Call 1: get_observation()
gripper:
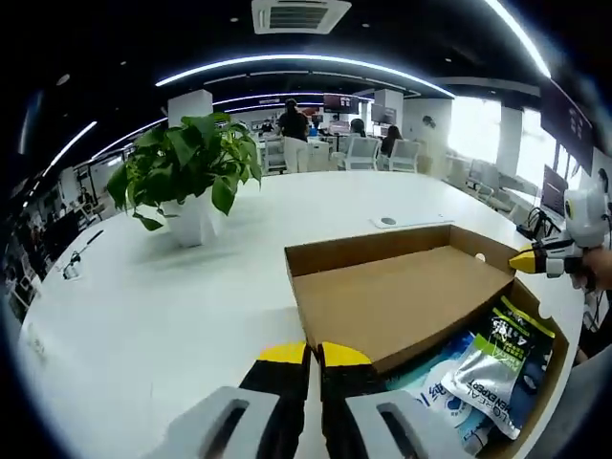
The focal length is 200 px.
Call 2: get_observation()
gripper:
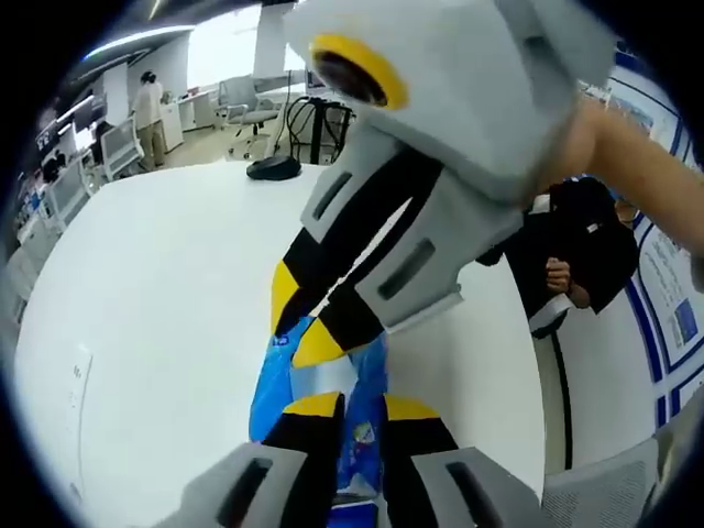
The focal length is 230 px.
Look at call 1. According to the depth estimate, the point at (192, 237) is 40.4cm from the camera.
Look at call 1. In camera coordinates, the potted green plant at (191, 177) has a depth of 30.2cm.
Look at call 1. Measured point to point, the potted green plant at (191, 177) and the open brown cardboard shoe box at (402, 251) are 38.0cm apart.
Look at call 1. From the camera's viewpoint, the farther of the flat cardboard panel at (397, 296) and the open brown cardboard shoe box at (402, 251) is the open brown cardboard shoe box.
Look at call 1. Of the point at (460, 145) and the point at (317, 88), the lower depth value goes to the point at (460, 145).
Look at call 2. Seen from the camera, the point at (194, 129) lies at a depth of 245.9cm.
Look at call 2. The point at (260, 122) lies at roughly 173.2cm from the camera.
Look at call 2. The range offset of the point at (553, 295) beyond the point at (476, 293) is 26.7cm.
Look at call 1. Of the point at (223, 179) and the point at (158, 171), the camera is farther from the point at (223, 179).
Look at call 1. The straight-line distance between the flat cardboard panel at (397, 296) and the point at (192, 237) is 43.1cm.
